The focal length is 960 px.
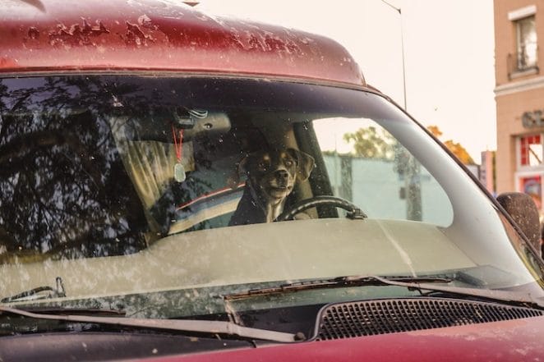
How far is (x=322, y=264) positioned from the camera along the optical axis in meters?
2.47

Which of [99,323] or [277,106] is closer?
[99,323]

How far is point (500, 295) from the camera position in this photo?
2.39 meters

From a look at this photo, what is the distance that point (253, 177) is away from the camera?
2.87 meters

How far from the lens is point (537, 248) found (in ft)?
10.1

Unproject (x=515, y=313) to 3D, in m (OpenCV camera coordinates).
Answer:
(0.59, 0.32, 2.32)

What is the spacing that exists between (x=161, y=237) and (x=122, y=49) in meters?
0.56

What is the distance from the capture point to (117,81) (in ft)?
8.61

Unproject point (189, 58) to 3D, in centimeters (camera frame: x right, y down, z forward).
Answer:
(-24, -35, 278)

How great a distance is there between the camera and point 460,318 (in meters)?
2.23

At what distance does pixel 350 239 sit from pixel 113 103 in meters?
0.74

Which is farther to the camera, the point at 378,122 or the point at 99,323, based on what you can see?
the point at 378,122

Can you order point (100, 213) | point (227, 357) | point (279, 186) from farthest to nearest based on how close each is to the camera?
1. point (279, 186)
2. point (100, 213)
3. point (227, 357)

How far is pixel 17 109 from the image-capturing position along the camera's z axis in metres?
2.48

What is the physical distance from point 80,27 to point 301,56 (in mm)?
735

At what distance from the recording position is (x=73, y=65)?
102 inches

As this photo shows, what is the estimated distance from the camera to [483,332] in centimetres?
213

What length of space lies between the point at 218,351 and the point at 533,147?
31531mm

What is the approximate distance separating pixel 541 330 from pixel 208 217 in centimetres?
93

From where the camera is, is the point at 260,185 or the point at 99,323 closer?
the point at 99,323

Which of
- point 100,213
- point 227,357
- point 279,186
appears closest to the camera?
point 227,357

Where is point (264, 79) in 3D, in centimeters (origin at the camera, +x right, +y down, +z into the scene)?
(-2, -31, 289)

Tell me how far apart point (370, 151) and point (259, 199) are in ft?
1.75
